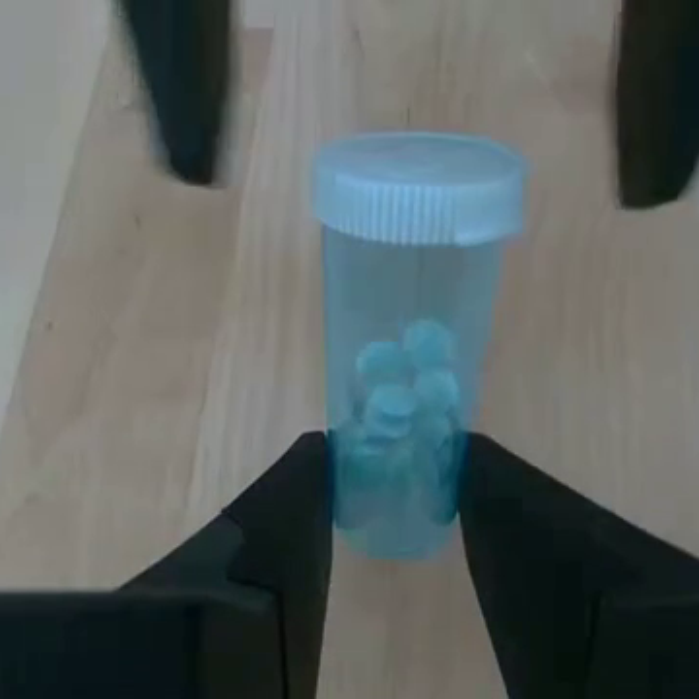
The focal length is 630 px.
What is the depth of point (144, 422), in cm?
14.4
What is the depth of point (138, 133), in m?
0.169
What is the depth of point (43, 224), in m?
0.162
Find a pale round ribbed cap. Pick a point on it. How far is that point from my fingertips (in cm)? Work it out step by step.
Where the fingertips would meet: at (399, 465), depth ≈ 11.0 cm
Pale round ribbed cap: at (416, 187), depth ≈ 6.7 cm
Ahead = object depth − fingertip depth = 6.7 − 11.0 = -4.3 cm
Right of the fingertips ≈ -0.2 cm
Down from the fingertips ≈ -3.7 cm
Total distance = √(ahead² + right² + down²) = √((-4.3)² + (-0.2)² + (-3.7)²) = 5.7 cm
